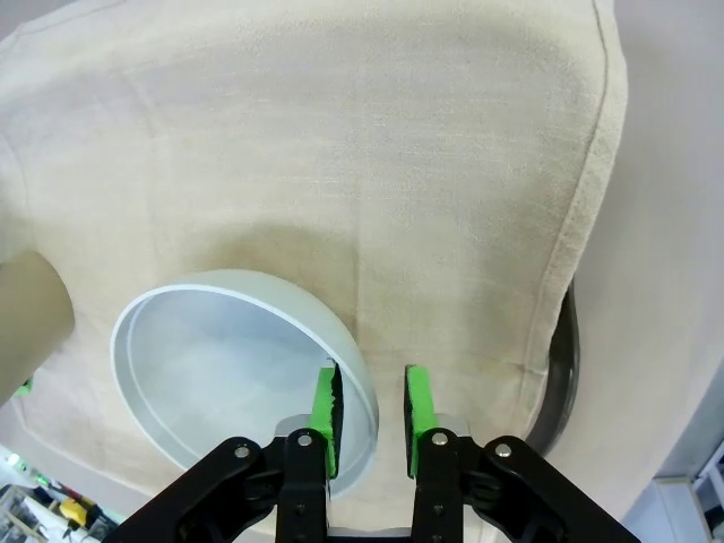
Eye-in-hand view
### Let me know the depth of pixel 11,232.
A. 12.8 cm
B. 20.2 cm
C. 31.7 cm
B

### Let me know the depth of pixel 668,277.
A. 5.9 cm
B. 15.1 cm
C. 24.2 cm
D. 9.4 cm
B

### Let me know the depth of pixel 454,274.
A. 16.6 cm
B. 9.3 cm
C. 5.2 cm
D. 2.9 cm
A

